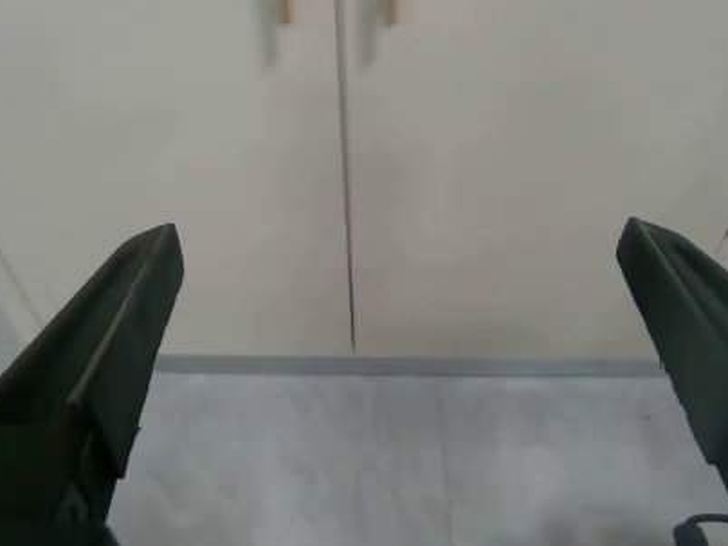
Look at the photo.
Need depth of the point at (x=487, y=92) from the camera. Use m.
0.512 m.
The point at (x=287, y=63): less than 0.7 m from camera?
Yes.
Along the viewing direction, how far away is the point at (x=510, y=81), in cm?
50.5 cm.
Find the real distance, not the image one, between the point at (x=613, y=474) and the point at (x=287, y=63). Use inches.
26.0 in.
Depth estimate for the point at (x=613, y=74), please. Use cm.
49.9 cm.
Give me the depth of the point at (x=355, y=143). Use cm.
55.0 cm.
